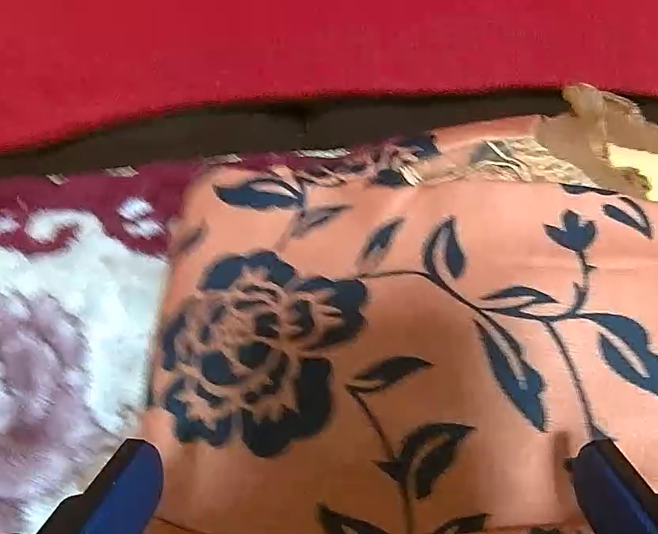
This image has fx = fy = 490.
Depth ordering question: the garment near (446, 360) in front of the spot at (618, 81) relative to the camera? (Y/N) Y
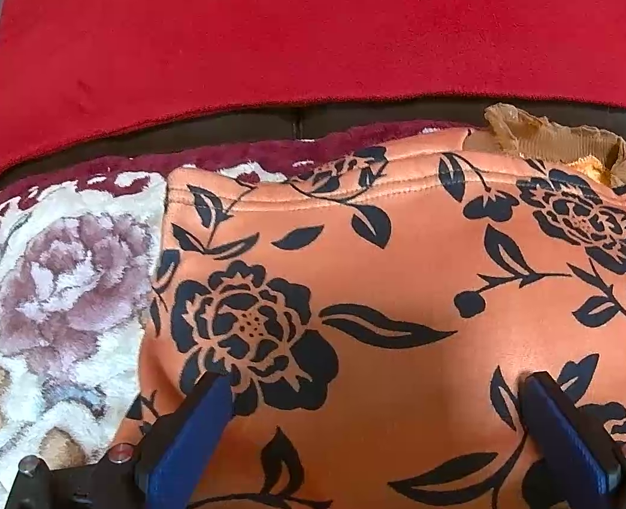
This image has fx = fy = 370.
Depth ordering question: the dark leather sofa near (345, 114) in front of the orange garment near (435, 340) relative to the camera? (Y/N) N
